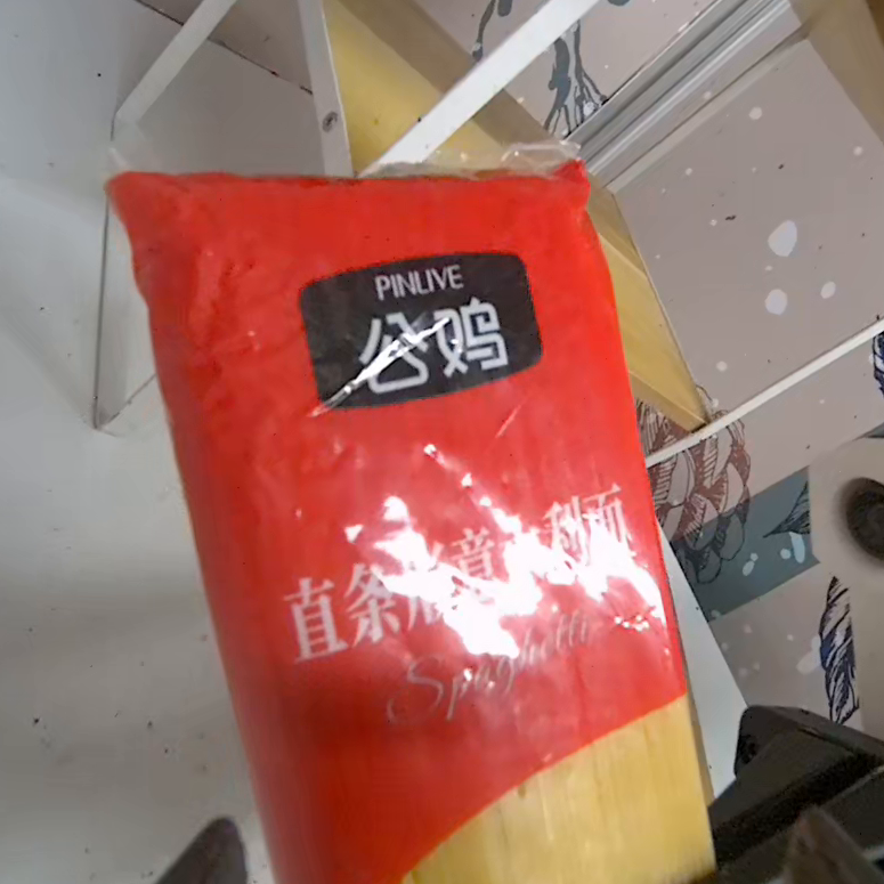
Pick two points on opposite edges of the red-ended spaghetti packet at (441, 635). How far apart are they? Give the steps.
True size: about 7.8 cm
Edges: (229, 683), (665, 586)
Size in pixels = sqrt((665 - 229)^2 + (683 - 586)^2) = 447 px
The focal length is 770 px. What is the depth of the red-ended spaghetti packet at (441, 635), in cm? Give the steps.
Distance = focal length * true size / size in pixels = 770 * 7.8 / 447 = 13.4 cm
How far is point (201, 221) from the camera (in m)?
0.12
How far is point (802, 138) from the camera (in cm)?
78.9
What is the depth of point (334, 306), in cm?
12.2
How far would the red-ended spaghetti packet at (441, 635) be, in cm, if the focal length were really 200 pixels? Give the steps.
Distance = focal length * true size / size in pixels = 200 * 7.8 / 447 = 3.5 cm
